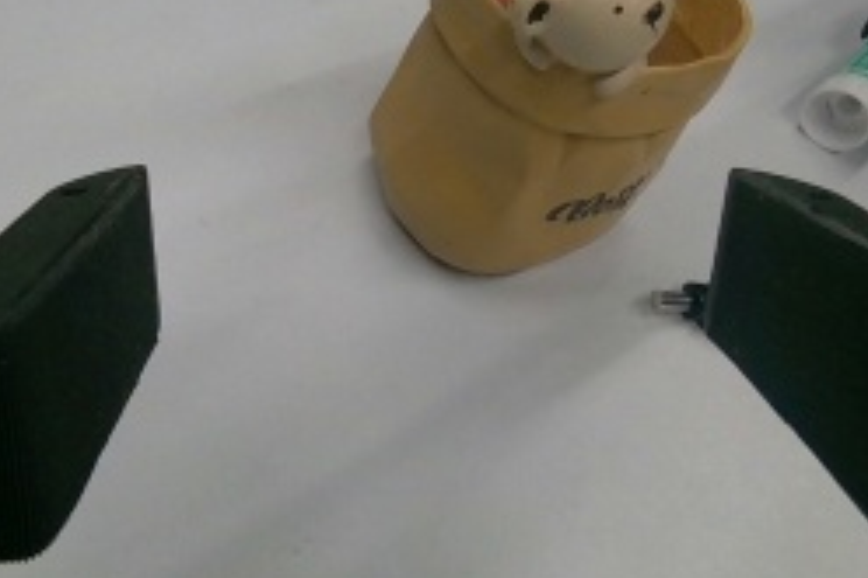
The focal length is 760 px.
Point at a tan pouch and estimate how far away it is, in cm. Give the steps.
Position in the image: (516, 162)
Edge pixels: (430, 3), (657, 168)
Size in pixels = √((657 − 430)² + (168 − 3)²) = 281 px
Real size ≈ 7.3 cm
Depth = focal length × real size ÷ size in pixels = 760 × 7.3 ÷ 281 = 19.7 cm
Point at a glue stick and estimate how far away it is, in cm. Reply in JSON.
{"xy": [845, 106], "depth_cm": 27.8}
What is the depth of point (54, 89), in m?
0.231
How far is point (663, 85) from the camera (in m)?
0.169
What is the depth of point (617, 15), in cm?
14.2
